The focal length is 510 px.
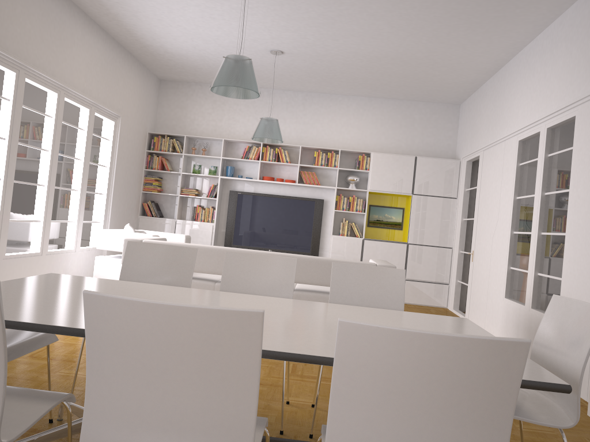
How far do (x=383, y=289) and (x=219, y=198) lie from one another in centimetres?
596

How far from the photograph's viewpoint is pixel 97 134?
23.3 ft

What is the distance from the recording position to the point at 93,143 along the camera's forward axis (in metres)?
6.99

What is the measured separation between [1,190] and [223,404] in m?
4.68

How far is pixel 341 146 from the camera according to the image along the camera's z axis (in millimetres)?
9026

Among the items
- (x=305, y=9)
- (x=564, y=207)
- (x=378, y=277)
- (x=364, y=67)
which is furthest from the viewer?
(x=364, y=67)

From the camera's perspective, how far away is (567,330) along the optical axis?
2277 mm

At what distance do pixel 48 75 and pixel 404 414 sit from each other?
5651 mm

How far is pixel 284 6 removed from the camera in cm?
558

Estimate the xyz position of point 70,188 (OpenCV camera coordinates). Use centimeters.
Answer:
(-286, -28, 649)

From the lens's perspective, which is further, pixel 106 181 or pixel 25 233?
pixel 106 181

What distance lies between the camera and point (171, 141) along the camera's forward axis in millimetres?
8902

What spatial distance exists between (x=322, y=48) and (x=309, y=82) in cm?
169

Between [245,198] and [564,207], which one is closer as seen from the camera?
[564,207]

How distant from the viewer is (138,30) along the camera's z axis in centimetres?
680

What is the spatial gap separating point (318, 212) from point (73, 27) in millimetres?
4674

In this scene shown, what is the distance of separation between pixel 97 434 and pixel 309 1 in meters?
4.95

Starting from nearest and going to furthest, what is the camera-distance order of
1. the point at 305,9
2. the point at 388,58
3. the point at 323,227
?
the point at 305,9 → the point at 388,58 → the point at 323,227

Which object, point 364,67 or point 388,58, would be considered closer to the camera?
point 388,58

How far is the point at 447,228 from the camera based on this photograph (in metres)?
8.49

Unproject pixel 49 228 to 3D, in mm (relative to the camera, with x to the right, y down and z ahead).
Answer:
(-2891, 211, 6023)

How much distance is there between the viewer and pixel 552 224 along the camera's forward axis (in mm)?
4970

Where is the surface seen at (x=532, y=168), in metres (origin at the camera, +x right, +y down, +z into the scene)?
(2.60, -0.46, 5.60)
